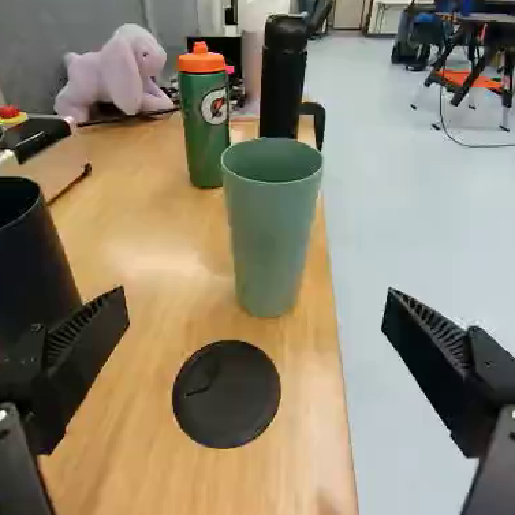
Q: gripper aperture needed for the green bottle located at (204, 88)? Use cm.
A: The green bottle located at (204, 88) is approximately 6.9 cm in width.
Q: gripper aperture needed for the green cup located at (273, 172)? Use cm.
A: The green cup located at (273, 172) is approximately 6.8 cm in width.
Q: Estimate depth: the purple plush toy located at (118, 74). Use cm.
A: The camera is separated from the purple plush toy located at (118, 74) by 73.8 cm.
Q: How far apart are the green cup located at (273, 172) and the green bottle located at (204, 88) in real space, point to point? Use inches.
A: In the real scene, the green cup located at (273, 172) and the green bottle located at (204, 88) are separated by 8.7 in, point to point.
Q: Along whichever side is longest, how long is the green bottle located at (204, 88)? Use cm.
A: The longest measurement of the green bottle located at (204, 88) is around 21.8 cm.
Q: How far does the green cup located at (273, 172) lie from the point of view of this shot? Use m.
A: From the lens, the green cup located at (273, 172) is about 0.330 m away.
